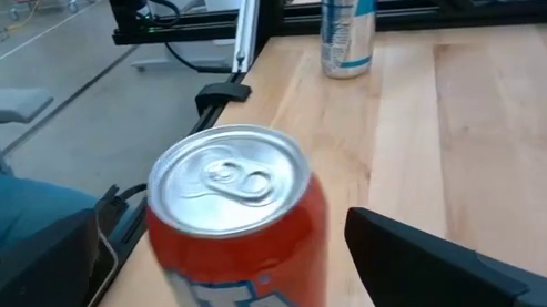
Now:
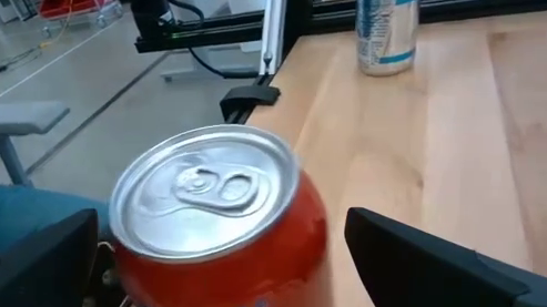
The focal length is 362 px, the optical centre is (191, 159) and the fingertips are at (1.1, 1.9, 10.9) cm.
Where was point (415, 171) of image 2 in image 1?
[364, 165]
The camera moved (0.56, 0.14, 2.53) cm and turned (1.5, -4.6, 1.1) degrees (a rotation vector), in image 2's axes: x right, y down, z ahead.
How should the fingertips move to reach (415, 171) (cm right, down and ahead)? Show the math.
Same point in image 1: (364, 165)
Lens distortion: small, but there's too little parallax to triangulate reliably
Depth by eye: about 24.1 cm
Right of the camera: about 15.1 cm
Down from the camera: about 0.8 cm
From the fingertips = (right, down, depth) - fingertips = (15.1, 0.8, 24.1) - (1.1, 1.9, 10.9) = (14.0, -1.1, 13.2) cm
If I closed now, would that point be between the fingertips? no
